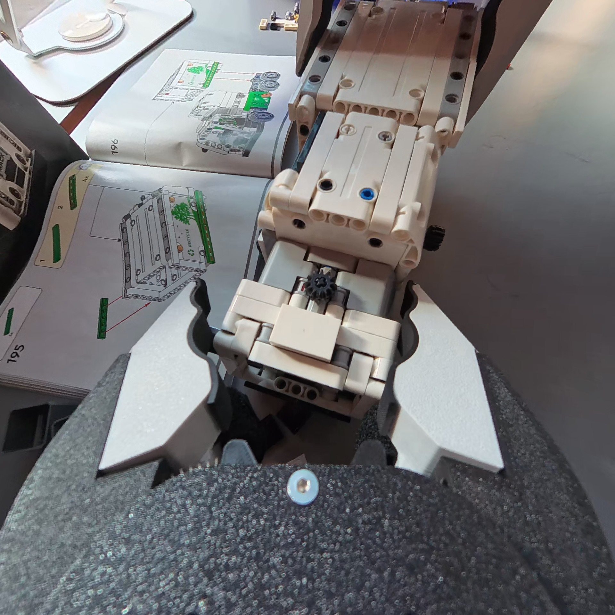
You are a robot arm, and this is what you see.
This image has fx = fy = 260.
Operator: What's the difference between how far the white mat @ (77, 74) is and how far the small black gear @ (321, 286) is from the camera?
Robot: 18.2 centimeters.
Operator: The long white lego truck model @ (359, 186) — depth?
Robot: 10.1 centimeters.
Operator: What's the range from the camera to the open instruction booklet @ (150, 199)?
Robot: 20.6 centimeters.
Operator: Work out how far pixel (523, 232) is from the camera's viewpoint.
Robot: 20.4 centimeters.
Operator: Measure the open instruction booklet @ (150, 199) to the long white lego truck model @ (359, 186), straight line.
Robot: 18.4 centimeters.
